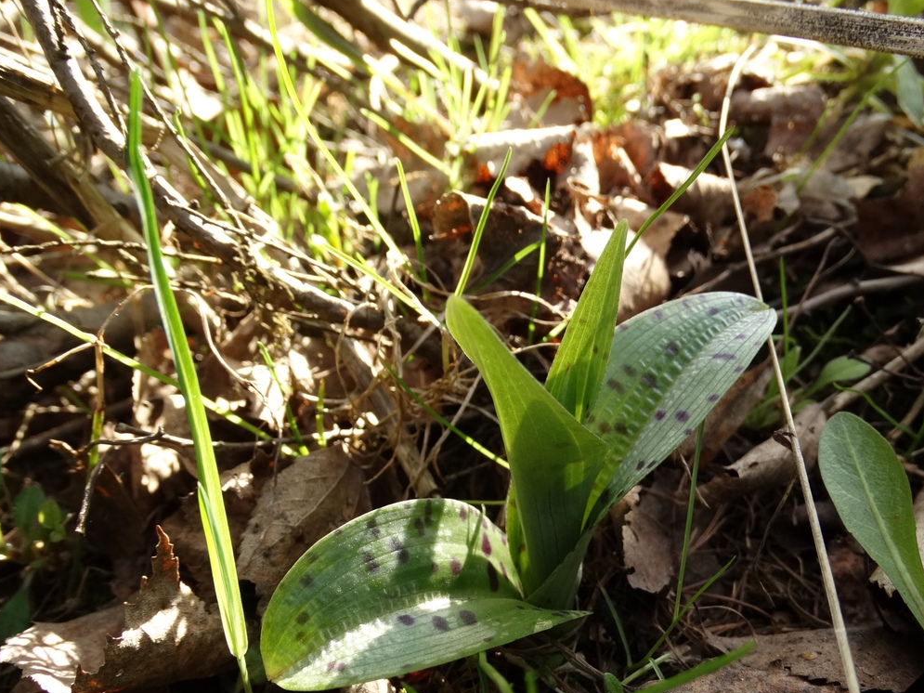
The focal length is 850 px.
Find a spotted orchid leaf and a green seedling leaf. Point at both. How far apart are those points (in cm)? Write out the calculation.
Spotted orchid leaf: at (397, 597), depth ≈ 18.2 cm
Green seedling leaf: at (891, 536), depth ≈ 19.5 cm
Gap across the image ≈ 11.2 cm
Depth gap = 19.5 - 18.2 = 1.3 cm
Straight-line distance = √(gap across the image² + depth gap²) = √(11.2² + 1.3²) = 11.3 cm
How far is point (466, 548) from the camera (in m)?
0.19
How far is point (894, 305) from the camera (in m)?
0.28
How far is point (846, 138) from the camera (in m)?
0.34
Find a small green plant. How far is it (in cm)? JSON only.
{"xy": [551, 500], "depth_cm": 18.1}
